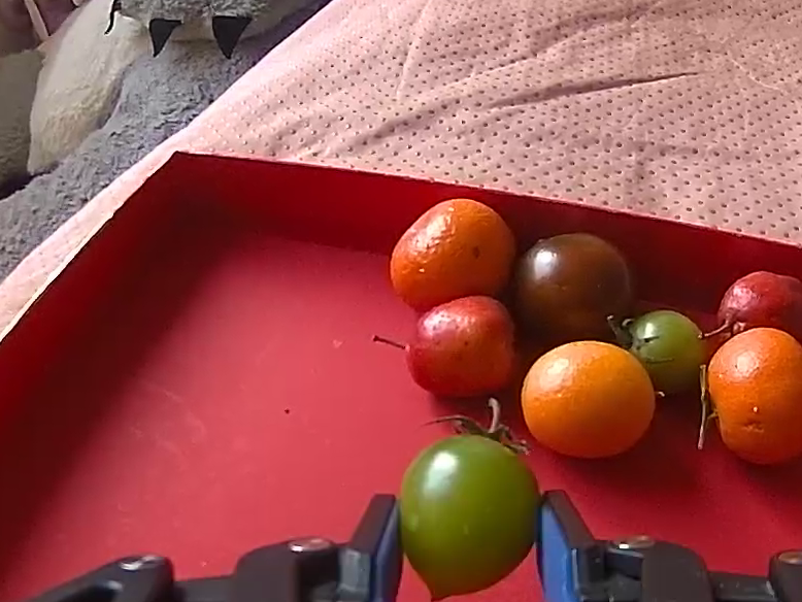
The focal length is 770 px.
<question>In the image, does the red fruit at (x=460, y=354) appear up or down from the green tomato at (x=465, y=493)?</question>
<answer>up</answer>
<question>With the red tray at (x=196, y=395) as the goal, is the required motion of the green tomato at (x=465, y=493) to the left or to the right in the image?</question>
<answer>left</answer>
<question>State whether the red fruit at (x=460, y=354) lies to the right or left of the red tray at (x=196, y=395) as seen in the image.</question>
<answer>right</answer>
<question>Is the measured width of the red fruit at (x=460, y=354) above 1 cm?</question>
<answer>yes</answer>
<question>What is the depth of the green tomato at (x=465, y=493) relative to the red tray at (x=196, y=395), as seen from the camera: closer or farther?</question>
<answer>closer</answer>
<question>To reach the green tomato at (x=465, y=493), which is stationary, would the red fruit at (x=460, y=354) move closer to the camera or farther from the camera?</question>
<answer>closer</answer>
